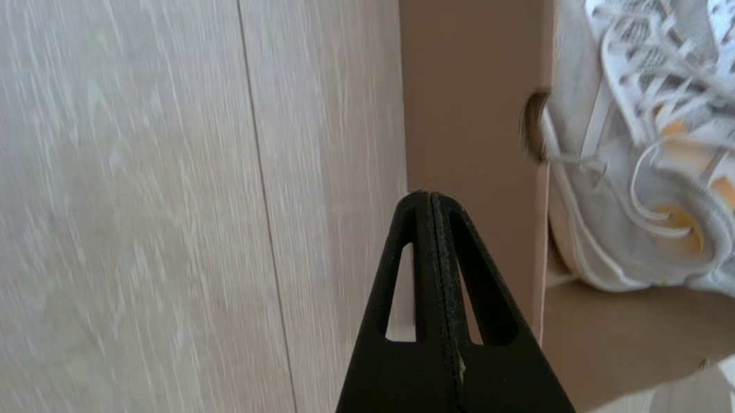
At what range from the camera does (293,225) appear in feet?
0.866

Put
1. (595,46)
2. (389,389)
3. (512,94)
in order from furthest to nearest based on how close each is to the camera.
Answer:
(595,46) > (512,94) > (389,389)

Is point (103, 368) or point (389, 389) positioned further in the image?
point (103, 368)

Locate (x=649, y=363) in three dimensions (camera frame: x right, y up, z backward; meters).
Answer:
(0.159, -0.088, -0.241)

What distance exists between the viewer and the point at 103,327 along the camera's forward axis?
24.0 cm

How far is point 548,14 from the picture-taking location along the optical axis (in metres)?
0.157

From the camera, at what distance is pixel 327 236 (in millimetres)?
273

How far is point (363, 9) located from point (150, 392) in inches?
9.62

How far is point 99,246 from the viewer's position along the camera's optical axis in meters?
0.231

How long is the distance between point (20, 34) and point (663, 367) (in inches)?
13.95

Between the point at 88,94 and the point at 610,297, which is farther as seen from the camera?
the point at 610,297

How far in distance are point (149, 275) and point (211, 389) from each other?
8.0 cm

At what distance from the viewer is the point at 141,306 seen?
0.244 meters

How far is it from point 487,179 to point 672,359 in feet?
0.529

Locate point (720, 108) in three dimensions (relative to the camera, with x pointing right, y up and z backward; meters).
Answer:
(0.202, 0.056, -0.249)

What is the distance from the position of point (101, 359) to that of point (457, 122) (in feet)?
0.734

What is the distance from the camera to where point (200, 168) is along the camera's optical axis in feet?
0.787

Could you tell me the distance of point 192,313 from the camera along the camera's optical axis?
0.255 metres

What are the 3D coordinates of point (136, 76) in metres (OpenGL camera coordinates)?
(-0.109, 0.061, -0.220)

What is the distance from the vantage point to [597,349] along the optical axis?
256 millimetres

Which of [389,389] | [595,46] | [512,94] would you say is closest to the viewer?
[389,389]

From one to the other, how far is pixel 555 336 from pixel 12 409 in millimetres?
300
